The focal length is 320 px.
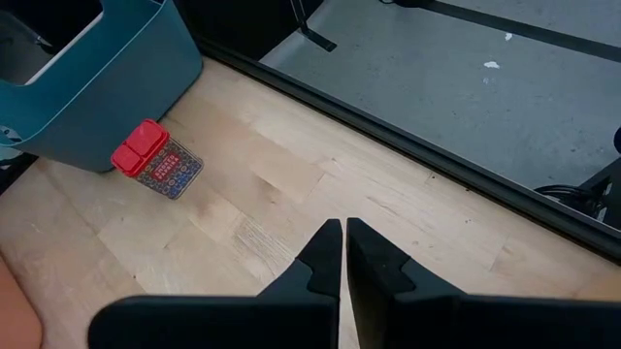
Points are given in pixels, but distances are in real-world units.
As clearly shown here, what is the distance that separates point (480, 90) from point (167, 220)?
1.300 m

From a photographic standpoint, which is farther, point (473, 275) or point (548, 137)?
point (548, 137)

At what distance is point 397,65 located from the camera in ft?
4.653

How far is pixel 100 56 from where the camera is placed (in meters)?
0.512

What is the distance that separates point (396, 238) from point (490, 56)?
133.7 centimetres

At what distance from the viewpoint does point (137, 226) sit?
1.322 ft

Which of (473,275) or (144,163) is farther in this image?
(144,163)

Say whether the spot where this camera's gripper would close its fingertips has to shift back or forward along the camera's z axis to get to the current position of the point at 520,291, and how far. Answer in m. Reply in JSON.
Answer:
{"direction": "forward", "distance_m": 0.165}

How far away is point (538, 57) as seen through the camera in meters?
1.269

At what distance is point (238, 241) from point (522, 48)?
4.846 feet

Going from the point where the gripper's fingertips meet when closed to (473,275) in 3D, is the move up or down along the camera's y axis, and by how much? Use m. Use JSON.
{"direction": "down", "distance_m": 0.074}

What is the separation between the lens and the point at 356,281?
84mm

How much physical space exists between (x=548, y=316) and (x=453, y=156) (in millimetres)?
312

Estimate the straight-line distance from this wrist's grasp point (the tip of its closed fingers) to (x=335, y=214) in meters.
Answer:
0.237

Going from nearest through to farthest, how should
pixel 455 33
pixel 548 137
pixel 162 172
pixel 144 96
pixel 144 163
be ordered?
pixel 144 163 < pixel 162 172 < pixel 144 96 < pixel 548 137 < pixel 455 33

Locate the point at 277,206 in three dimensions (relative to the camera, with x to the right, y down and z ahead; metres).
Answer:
(-0.040, 0.035, 0.367)

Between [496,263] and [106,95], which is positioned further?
[106,95]

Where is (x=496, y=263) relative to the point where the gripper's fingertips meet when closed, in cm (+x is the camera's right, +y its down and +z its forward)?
(16.0, 6.2, 17.9)

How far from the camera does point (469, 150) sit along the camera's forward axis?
3.880 ft

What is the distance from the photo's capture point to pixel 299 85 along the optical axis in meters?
0.407

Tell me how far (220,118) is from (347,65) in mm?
1170

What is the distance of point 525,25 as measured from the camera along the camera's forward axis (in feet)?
4.355

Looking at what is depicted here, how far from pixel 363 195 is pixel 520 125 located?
1127 mm

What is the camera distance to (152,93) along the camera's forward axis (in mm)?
430

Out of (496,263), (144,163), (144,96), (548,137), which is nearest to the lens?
(496,263)

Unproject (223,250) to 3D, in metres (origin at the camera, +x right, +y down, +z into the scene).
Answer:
(-0.101, 0.086, 0.361)

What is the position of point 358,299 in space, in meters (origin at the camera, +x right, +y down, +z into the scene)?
(0.012, 0.032, 0.083)
